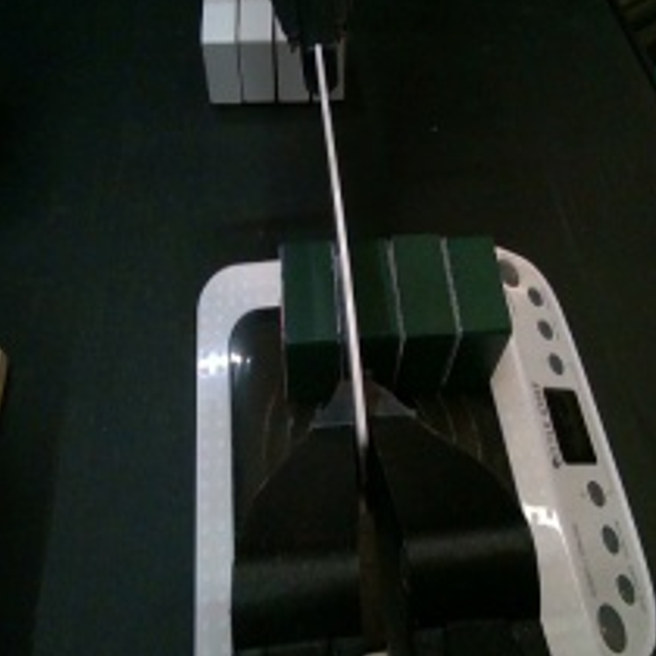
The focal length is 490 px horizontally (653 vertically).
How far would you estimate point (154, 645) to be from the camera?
0.20m

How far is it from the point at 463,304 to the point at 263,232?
0.14 m

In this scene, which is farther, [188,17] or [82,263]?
[188,17]

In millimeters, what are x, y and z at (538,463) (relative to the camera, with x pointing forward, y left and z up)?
(204, -90, -44)

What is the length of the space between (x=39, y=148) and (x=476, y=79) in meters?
0.29

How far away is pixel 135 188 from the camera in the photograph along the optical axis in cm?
29.2

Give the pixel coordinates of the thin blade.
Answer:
(338, 229)

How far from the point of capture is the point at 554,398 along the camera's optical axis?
0.726 feet

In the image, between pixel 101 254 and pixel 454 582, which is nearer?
pixel 454 582

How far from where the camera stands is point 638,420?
9.57 inches

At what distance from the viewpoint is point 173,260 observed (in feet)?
0.89

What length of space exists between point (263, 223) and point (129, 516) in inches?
5.39

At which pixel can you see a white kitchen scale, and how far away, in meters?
[557,404], 0.220 meters

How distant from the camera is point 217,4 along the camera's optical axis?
31.6 cm

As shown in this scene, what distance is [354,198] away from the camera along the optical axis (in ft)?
0.97

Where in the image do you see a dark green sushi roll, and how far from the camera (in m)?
(401, 323), 0.177 m

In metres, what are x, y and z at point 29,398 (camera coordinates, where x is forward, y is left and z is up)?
(0.237, 0.142, -0.025)

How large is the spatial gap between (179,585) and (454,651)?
6.42 inches

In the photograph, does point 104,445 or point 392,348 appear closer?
point 392,348

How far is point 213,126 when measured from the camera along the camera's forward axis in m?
0.32
